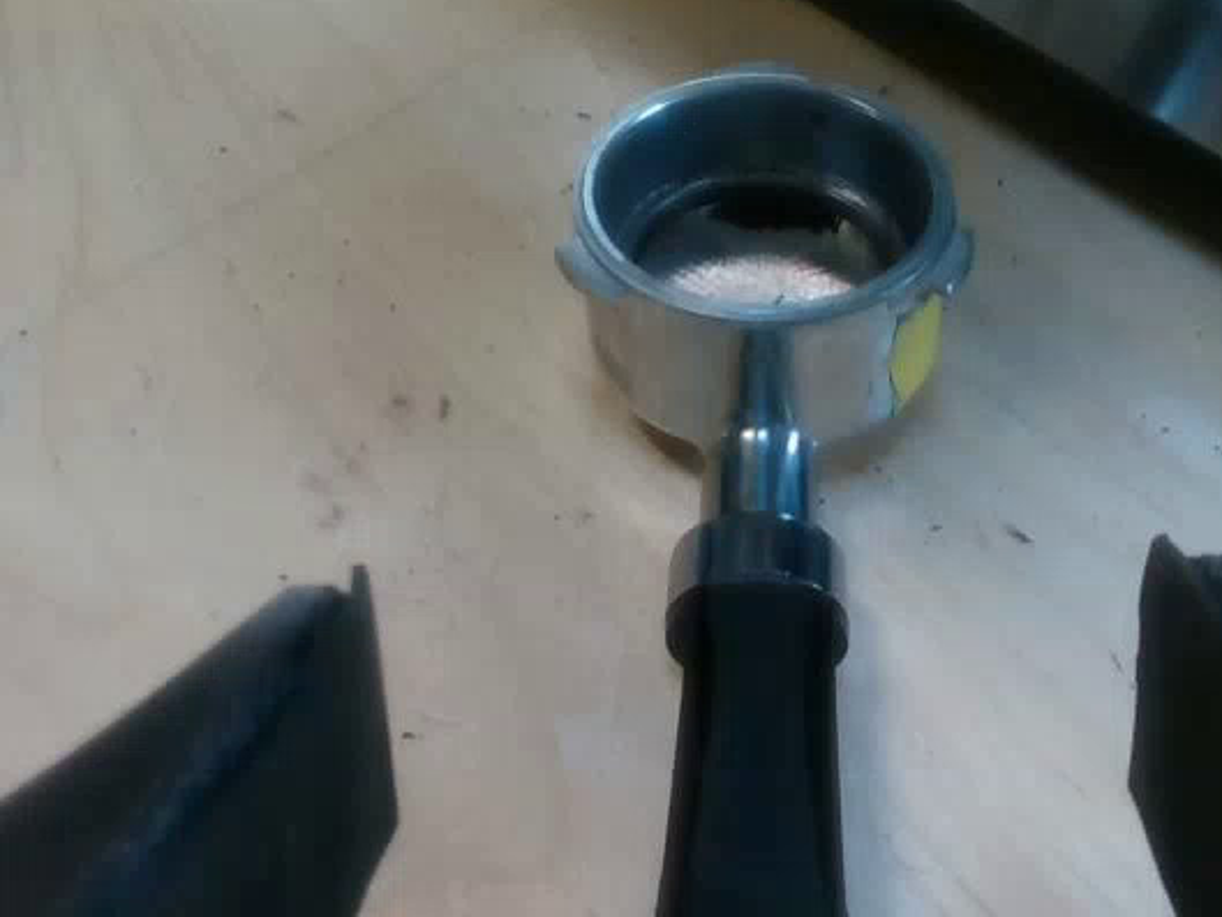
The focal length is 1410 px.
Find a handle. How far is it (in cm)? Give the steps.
Position in the image: (756, 645)
Opposite edges: (677, 749), (835, 749)
Size in the image = 835 − 677 = 158 px
Real size ≈ 2.0 cm
Distance from the camera = focal length × real size ÷ size in the image = 1410 × 2.0 ÷ 158 = 17.8 cm
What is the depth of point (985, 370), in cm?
25.2
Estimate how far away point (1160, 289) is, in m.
0.268
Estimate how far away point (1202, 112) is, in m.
0.252
